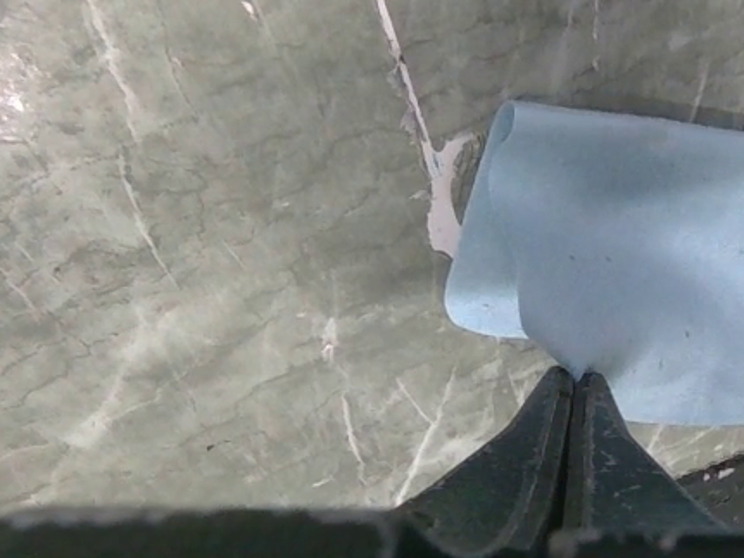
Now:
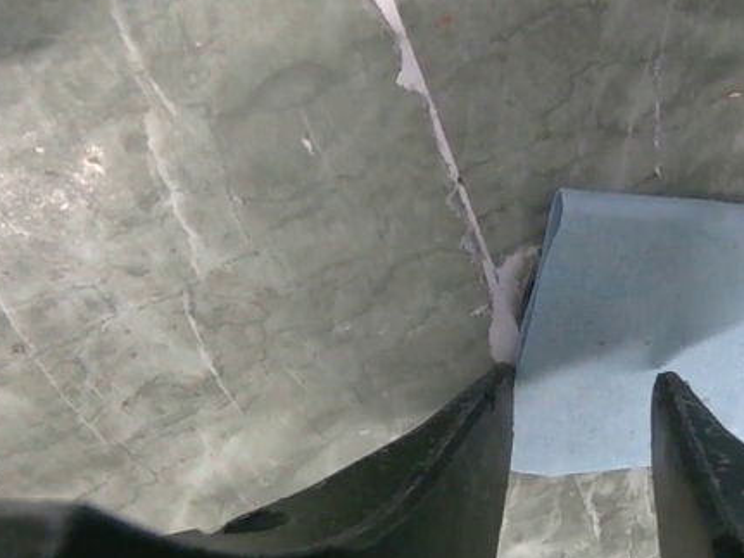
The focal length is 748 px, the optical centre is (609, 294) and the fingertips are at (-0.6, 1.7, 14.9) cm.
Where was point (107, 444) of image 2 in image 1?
[37, 312]
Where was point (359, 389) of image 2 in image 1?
[297, 269]
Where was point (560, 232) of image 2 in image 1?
[509, 139]
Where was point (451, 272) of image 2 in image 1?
[391, 152]
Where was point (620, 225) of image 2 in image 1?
[567, 138]
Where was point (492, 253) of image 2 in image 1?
[432, 136]
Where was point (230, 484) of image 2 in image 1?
[165, 361]
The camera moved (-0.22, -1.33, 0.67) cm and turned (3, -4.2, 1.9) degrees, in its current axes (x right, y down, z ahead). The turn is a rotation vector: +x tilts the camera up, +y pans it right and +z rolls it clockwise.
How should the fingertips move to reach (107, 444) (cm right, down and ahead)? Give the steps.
In image 1: (37, 312)
Lens distortion: small
Without the rotation = (37, 312) rotated by (-3, 4.2, -1.9) degrees = (119, 367)
Shift in y = 367 - 444 = -77 px
Pixels from centre = 367 - 294 = 73 px
Depth = (focal length · move down - pixels from centre · move ahead) / shift = (748 · (-1.33) - 73 · 0.67) / (-77) = (-994.84 - 48.91) / (-77) = -1043.75 / (-77) = 13.6 cm
Right of the camera = (x - centre x) · depth / focal length = (107 - 609) · 13.6 / 748 = -9.1 cm
Down from the camera = (y - centre y) · depth / focal length = (444 - 294) · 13.6 / 748 = 2.7 cm
From the fingertips = (right, down, depth) - fingertips = (-9.1, 2.7, 13.6) - (-0.6, 1.7, 14.9) = (-8.5, 1.0, -1.3) cm
Between the fingers? no
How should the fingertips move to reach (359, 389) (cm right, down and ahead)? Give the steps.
In image 1: (297, 269)
Lens distortion: small
Without the rotation = (297, 269) rotated by (-3, 4.2, -1.9) degrees = (360, 318)
Shift in y = 318 - 389 = -71 px
Pixels from centre = 318 - 294 = 24 px
Depth = (focal length · move down - pixels from centre · move ahead) / shift = (748 · (-1.33) - 24 · 0.67) / (-71) = (-994.84 - 16.08) / (-71) = -1010.92 / (-71) = 14.2 cm
Right of the camera = (x - centre x) · depth / focal length = (359 - 609) · 14.2 / 748 = -4.7 cm
Down from the camera = (y - centre y) · depth / focal length = (389 - 294) · 14.2 / 748 = 1.8 cm
From the fingertips = (right, down, depth) - fingertips = (-4.7, 1.8, 14.2) - (-0.6, 1.7, 14.9) = (-4.1, 0.1, -0.7) cm
Between the fingers? maybe
